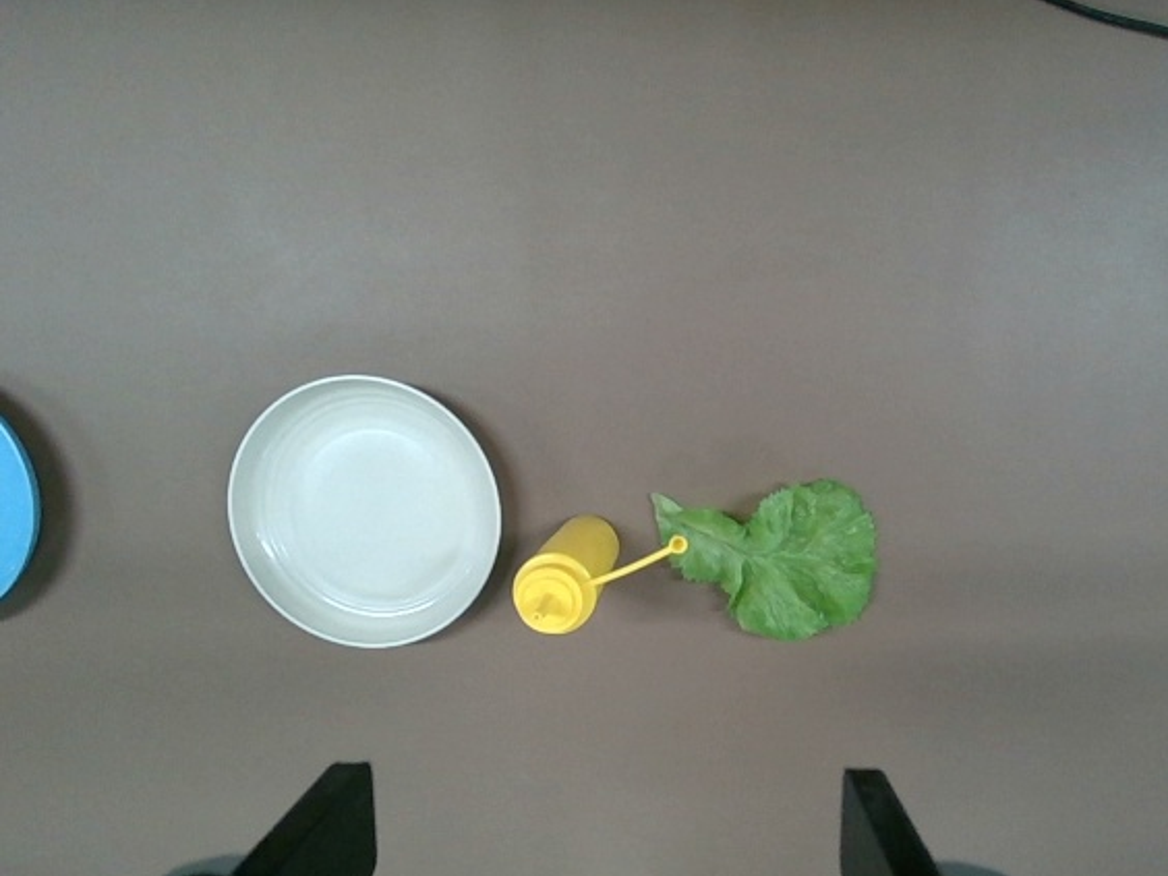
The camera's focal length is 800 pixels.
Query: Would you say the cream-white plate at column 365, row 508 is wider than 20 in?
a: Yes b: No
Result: b
